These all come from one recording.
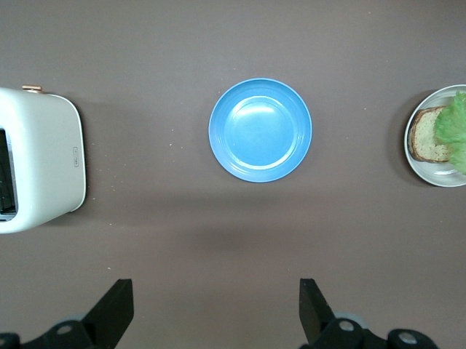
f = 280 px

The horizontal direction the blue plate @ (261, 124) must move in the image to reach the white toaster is left.
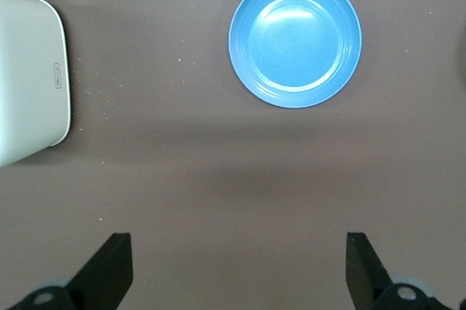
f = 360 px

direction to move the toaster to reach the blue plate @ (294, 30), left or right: right
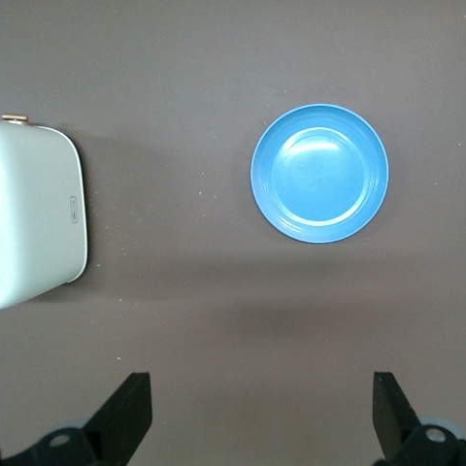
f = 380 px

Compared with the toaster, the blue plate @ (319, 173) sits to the right in the photo.
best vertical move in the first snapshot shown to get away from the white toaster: down
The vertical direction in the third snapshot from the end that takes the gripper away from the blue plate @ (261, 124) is down.
